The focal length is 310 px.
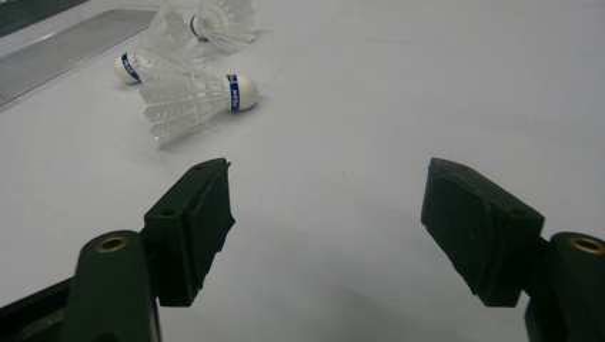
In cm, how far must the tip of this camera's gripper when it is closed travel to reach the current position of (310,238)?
4.6

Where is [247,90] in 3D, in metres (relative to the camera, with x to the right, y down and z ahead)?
(-0.039, -0.058, 0.223)

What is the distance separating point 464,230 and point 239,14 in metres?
0.324

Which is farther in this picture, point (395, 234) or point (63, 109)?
point (63, 109)

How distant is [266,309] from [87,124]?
22.5 cm

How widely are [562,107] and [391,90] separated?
0.354ft

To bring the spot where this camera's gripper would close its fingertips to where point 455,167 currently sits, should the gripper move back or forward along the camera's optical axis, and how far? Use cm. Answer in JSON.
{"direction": "back", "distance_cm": 2.2}

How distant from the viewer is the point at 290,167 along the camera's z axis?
0.614ft

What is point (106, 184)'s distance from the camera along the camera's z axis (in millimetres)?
197

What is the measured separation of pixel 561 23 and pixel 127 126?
1.272 feet

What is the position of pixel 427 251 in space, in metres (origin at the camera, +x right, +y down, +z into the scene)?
(0.056, 0.036, 0.138)

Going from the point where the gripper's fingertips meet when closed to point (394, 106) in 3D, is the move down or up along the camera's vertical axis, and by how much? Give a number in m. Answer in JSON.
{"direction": "up", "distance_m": 0.052}

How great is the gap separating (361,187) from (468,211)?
91mm

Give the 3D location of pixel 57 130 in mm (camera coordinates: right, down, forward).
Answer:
(-201, -33, 253)

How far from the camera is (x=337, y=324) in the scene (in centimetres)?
12.1

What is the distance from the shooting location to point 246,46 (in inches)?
12.87

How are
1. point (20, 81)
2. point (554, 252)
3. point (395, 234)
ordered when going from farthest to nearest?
point (20, 81), point (395, 234), point (554, 252)

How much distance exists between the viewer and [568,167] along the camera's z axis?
0.163 metres

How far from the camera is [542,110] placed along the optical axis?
19.8cm

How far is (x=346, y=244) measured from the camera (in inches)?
5.73

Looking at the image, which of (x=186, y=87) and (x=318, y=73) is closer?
(x=186, y=87)

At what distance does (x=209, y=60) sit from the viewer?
31.2 cm

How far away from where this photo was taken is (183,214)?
0.227 ft

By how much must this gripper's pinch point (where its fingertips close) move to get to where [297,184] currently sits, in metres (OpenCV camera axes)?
(-0.011, 0.001, 0.064)

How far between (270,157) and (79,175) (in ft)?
0.430

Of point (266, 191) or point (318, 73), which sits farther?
point (318, 73)

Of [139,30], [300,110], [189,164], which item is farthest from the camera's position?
[139,30]
